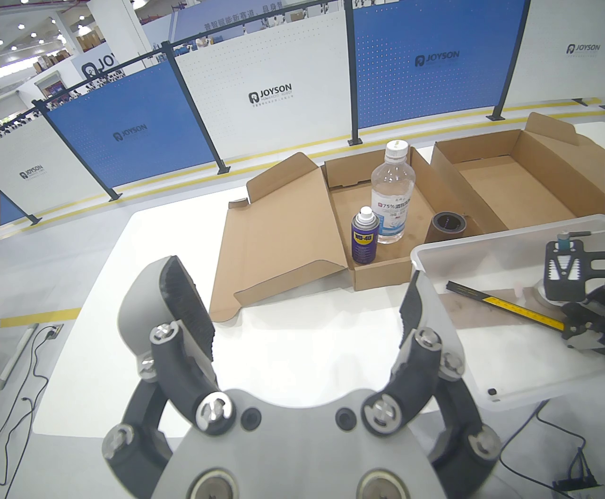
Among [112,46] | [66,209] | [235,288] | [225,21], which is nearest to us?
[235,288]

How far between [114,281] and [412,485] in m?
0.679

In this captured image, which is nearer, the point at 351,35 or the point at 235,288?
the point at 235,288

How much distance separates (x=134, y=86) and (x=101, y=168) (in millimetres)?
1137

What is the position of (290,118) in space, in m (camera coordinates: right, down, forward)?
(-0.056, -1.403, 2.233)

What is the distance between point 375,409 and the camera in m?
0.058

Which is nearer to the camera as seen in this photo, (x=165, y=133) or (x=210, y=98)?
(x=210, y=98)

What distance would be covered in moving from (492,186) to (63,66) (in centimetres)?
391.8

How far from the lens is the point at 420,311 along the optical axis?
9.6cm

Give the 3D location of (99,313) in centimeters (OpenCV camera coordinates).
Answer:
(-43.8, 12.1, 48.2)

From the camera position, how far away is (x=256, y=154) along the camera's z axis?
2515mm

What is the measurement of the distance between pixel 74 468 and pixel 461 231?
2.312ft

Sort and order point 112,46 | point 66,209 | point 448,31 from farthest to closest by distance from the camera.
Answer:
point 66,209
point 112,46
point 448,31

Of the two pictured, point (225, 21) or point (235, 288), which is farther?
point (225, 21)

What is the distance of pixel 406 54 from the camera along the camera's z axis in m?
1.816

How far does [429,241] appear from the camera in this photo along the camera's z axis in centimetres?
38.1

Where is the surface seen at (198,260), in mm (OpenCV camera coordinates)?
(-226, 3, 521)

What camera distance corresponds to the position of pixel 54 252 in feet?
7.406

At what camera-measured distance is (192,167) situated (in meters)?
2.660

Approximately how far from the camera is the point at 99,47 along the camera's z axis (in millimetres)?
2065

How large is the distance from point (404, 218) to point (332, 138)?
2.341m

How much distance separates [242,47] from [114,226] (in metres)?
2.099

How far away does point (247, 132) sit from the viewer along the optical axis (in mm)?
2321
